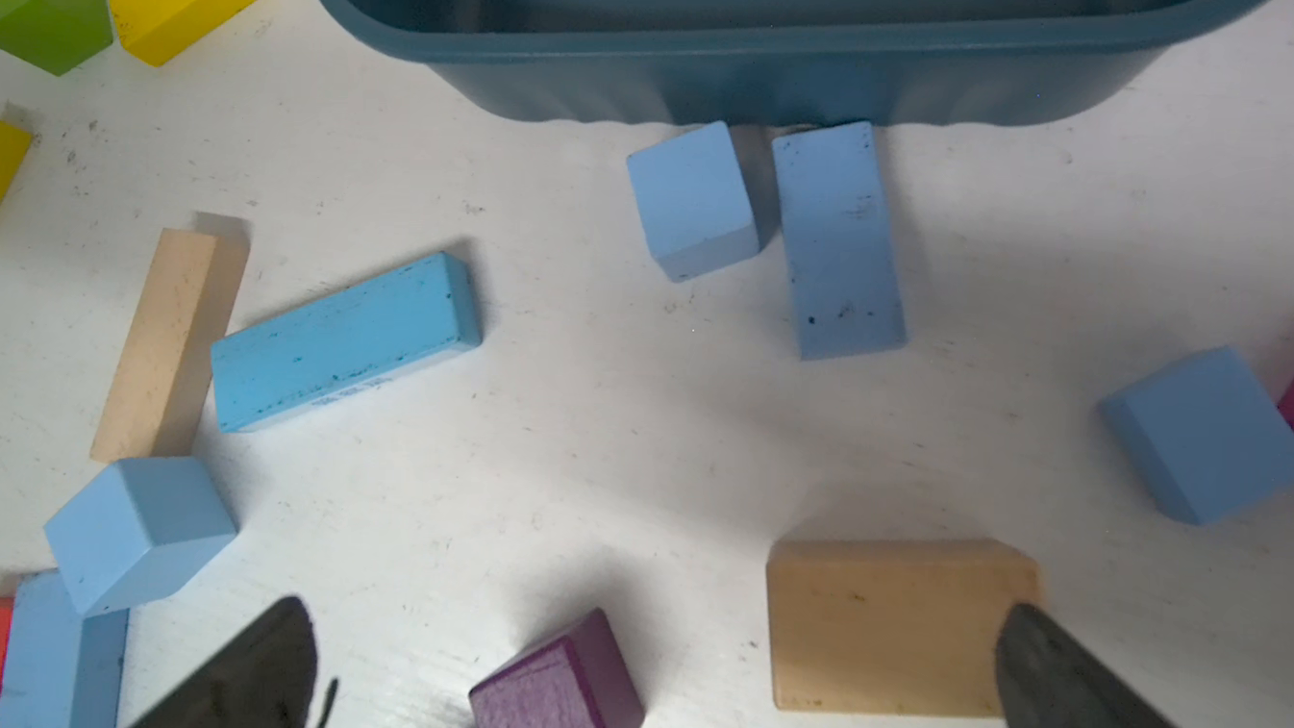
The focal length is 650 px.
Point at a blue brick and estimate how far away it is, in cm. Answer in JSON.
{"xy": [338, 344], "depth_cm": 20.3}
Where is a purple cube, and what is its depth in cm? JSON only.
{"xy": [556, 710], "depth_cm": 15.4}
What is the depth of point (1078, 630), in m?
0.162
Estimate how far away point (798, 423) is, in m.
0.185
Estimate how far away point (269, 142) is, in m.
0.243
